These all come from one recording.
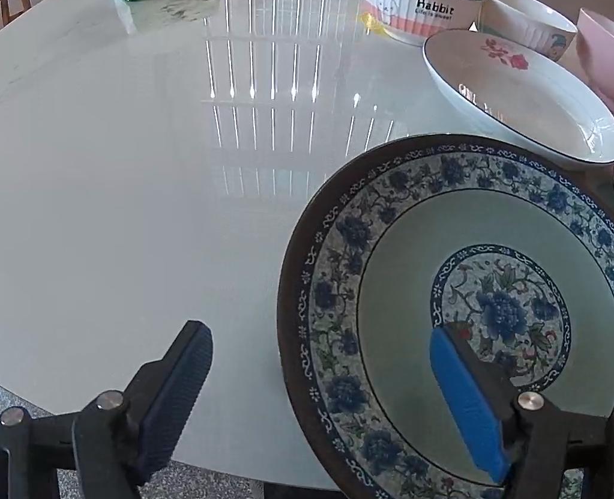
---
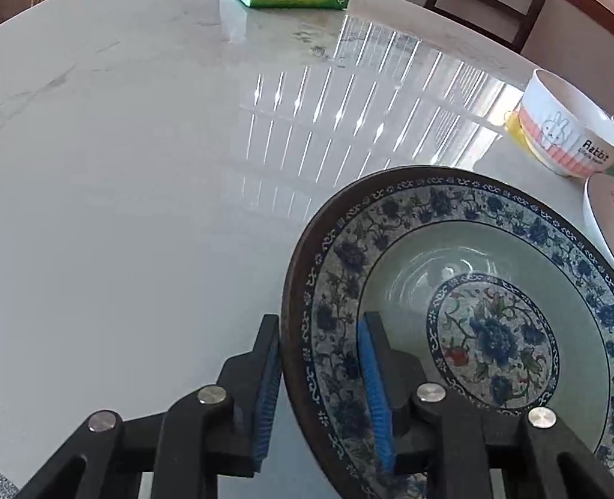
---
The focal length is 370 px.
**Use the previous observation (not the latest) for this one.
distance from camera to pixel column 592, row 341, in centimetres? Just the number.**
13.3

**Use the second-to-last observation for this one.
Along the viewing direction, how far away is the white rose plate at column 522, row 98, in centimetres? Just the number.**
25.4

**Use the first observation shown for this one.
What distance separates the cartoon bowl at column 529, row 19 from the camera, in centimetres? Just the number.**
23.5

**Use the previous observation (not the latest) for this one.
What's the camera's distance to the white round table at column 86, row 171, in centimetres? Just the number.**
18.3

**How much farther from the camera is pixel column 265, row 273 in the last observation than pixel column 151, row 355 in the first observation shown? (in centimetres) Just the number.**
3.0

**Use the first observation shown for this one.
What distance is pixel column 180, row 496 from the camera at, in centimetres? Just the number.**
63.2

